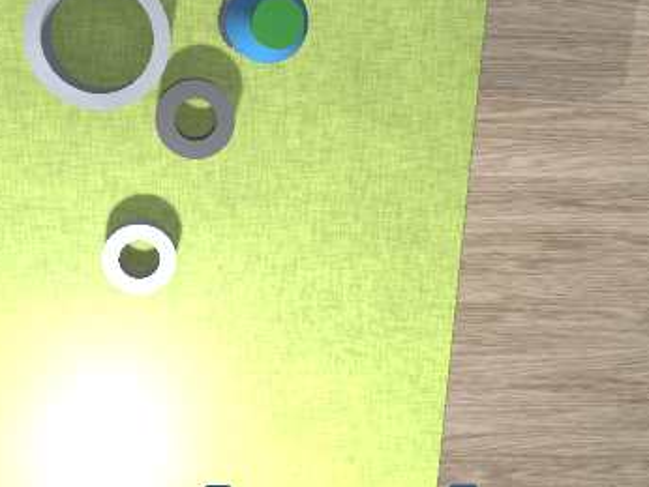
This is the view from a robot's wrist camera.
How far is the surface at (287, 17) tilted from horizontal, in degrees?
approx. 0°
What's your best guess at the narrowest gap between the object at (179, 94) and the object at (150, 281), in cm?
approx. 5.9 cm
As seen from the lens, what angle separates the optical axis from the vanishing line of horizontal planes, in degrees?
approx. 70°
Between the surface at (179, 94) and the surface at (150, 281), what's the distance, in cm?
approx. 14.9 cm
